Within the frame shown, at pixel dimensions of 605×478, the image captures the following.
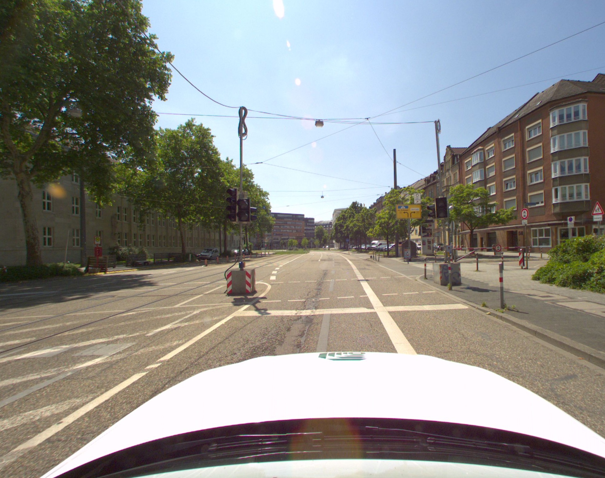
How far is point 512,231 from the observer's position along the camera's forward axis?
35.0 metres

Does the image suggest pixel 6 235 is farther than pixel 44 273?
Yes

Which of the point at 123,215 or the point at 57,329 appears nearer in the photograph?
the point at 57,329

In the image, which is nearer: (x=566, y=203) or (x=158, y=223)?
(x=566, y=203)

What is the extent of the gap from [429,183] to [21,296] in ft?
217

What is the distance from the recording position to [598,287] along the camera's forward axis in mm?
6608

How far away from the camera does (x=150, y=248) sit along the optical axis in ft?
160

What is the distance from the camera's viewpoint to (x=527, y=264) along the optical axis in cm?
1642

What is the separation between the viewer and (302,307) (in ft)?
24.1

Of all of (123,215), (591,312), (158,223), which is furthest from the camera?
(158,223)

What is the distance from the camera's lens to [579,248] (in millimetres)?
8786

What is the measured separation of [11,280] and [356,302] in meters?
20.1

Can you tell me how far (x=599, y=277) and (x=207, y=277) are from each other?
53.0 feet

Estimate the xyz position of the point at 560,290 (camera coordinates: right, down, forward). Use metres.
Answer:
(7.19, 1.42, 7.11)

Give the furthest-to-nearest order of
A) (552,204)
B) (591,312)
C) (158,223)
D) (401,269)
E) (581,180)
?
(158,223) → (552,204) → (581,180) → (401,269) → (591,312)

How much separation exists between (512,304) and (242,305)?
21.8 ft

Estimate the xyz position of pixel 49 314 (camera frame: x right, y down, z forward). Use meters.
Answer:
(-6.20, 1.87, 8.03)

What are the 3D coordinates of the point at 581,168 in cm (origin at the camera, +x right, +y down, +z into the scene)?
(2816, -700, 2576)

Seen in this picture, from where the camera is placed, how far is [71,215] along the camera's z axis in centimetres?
3475

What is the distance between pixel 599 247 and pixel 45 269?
28.1 meters

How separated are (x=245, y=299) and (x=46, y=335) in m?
4.13

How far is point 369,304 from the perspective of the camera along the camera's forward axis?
712 centimetres

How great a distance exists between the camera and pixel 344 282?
1177cm
